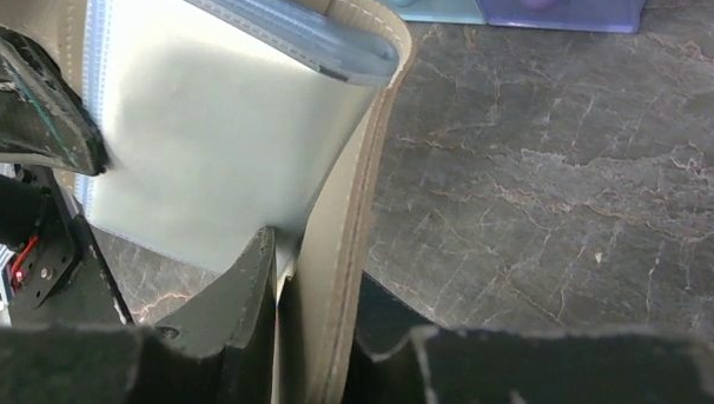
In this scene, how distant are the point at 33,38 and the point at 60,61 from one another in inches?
0.46

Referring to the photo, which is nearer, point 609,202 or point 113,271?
point 609,202

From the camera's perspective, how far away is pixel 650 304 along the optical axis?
21.1 cm

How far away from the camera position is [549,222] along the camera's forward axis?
24.0 centimetres

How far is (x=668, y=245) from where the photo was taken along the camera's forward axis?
0.21 m

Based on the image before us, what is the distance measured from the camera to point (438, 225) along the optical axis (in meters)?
0.27

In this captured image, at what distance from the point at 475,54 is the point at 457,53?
0.43 inches

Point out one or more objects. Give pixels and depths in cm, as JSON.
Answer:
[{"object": "pale blue-grey sleeves", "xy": [205, 130], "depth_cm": 12.0}]

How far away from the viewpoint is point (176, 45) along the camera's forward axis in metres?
0.11

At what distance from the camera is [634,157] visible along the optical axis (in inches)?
9.11

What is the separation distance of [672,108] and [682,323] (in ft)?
0.29

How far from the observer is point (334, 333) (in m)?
0.07

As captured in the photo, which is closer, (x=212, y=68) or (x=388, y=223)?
(x=212, y=68)

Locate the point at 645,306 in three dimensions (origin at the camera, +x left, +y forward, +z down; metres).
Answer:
(-0.111, 0.212, 0.040)

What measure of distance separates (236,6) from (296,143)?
0.03 meters

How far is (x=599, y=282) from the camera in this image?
22.3 cm

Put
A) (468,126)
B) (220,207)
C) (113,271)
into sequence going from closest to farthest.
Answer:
(220,207), (468,126), (113,271)

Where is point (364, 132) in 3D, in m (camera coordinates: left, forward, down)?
(-0.001, 0.094, -0.013)
